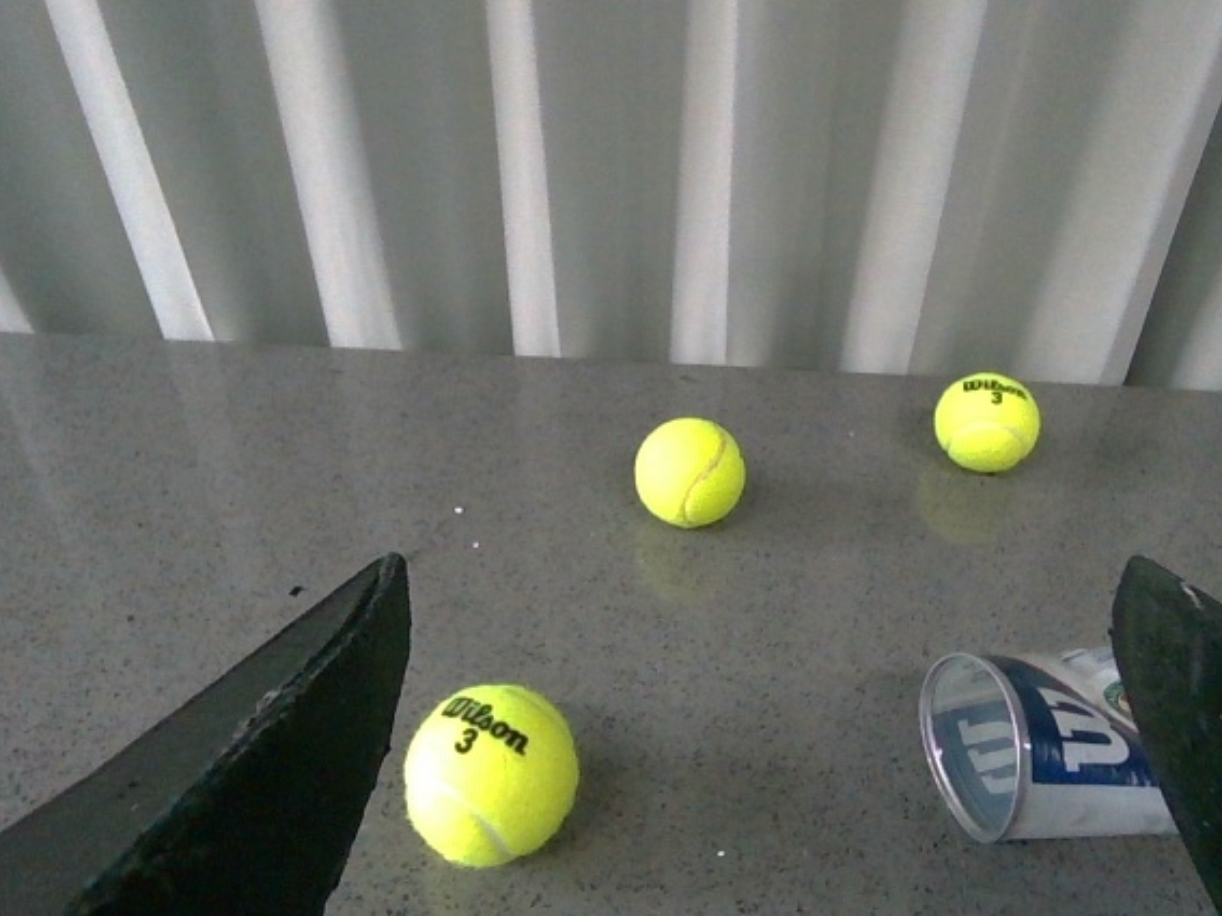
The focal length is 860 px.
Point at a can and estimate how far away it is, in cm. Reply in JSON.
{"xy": [1046, 746], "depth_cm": 31.7}
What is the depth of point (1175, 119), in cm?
60.7
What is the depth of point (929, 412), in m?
0.682
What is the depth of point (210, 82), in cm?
62.6
